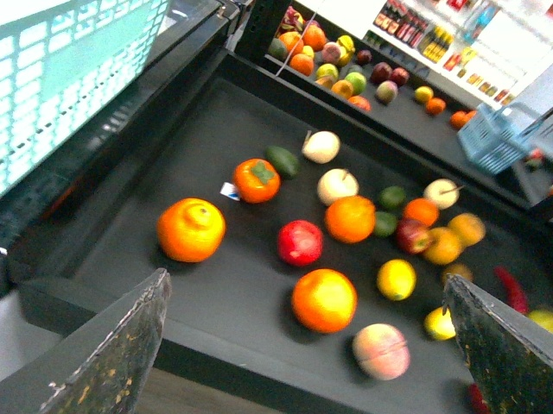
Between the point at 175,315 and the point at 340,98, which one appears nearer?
the point at 175,315

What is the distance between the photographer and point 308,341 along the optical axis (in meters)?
0.535

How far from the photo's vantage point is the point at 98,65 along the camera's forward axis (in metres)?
0.343

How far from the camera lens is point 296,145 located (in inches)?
34.62

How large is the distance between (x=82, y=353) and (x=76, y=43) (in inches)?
11.89

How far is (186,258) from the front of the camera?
487 mm

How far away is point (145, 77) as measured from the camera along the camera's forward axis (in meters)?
0.509

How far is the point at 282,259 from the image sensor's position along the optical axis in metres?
0.616

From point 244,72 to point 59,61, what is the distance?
0.684 metres

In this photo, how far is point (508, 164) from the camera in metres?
1.392

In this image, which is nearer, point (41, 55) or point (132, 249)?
point (41, 55)

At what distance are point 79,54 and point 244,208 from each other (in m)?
0.397

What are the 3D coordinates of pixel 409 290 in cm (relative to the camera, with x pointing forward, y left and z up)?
(65.8, -25.6, -15.1)

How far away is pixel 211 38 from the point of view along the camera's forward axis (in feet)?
2.317

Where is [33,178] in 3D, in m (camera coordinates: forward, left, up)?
(0.334, 0.237, 0.033)

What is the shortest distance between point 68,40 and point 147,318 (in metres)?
0.278

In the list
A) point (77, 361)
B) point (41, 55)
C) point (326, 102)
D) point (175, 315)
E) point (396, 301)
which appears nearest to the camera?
point (77, 361)

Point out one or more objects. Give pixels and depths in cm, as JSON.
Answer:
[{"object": "teal basket", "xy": [70, 77], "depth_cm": 30.4}]
